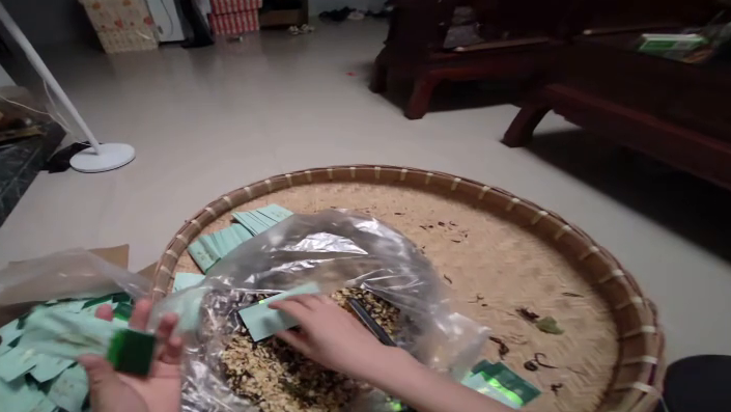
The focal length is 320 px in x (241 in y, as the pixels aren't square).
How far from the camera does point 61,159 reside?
138.7cm

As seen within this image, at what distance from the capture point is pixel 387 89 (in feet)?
7.79

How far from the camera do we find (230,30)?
3.99 metres

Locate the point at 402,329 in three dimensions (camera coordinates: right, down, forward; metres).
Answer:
(0.044, 0.208, 0.421)

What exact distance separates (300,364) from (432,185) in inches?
21.41

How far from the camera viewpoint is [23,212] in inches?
43.15

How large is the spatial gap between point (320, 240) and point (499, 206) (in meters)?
0.44

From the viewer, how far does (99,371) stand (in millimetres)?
173

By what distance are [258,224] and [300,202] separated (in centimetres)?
14.4

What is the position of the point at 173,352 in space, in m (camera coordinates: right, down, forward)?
(-0.171, 0.178, 0.242)

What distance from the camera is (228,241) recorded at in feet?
1.80

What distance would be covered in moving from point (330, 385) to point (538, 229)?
0.49 meters

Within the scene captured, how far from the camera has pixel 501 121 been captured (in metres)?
2.12

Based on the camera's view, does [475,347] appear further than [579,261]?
No

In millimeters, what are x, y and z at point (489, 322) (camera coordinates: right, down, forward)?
(168, 224, 516)

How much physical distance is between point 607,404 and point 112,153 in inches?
80.06

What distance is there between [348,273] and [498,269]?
282 millimetres

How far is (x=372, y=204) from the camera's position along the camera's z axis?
750 mm

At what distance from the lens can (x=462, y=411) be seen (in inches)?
10.84
